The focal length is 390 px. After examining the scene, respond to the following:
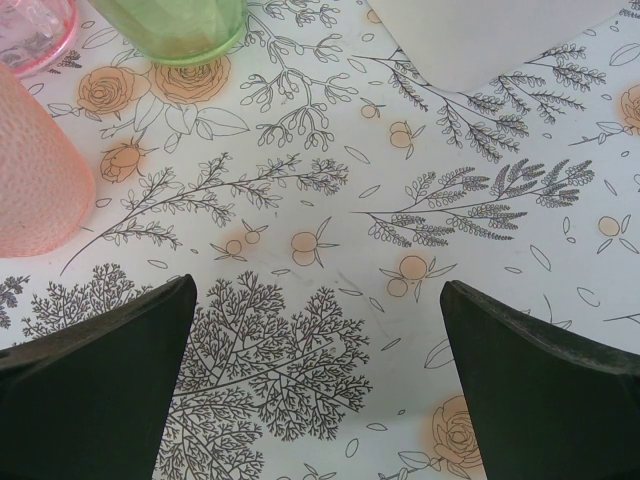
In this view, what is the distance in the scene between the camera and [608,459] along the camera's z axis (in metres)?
0.067

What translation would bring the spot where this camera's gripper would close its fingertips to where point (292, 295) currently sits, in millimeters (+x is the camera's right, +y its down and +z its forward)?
(-11, 5, 16)

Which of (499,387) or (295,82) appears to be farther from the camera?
(295,82)

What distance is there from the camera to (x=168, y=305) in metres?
0.125

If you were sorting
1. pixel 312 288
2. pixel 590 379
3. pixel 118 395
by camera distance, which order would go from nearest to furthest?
1. pixel 590 379
2. pixel 118 395
3. pixel 312 288

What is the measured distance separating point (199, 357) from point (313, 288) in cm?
5.4

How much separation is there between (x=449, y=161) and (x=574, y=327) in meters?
0.088

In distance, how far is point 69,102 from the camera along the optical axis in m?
0.187

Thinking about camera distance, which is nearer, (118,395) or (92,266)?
(118,395)

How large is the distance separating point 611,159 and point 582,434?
6.21 inches

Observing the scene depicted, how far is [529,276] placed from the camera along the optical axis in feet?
0.548

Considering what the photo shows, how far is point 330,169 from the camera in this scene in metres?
0.179

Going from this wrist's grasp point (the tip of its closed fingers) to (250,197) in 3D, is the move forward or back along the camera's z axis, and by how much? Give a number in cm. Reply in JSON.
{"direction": "forward", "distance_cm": 2.6}

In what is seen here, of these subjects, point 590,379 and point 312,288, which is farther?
point 312,288

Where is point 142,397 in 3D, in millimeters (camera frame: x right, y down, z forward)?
(-49, 44, 107)

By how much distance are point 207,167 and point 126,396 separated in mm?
108

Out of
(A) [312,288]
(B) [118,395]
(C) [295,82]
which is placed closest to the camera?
(B) [118,395]

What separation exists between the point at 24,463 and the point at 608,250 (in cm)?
20.7

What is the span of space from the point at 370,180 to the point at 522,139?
75 mm

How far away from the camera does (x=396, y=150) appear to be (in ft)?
0.593

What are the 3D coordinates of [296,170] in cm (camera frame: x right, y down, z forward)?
(-1.2, -3.1, 17.8)

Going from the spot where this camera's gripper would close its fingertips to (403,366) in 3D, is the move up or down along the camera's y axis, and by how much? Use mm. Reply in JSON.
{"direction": "down", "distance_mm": 33}

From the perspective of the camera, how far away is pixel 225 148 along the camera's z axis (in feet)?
0.594

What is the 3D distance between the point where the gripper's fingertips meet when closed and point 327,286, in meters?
0.017

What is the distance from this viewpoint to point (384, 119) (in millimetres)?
185

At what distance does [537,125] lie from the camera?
0.604 feet

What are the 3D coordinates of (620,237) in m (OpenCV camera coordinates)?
(0.131, 0.000, 0.171)
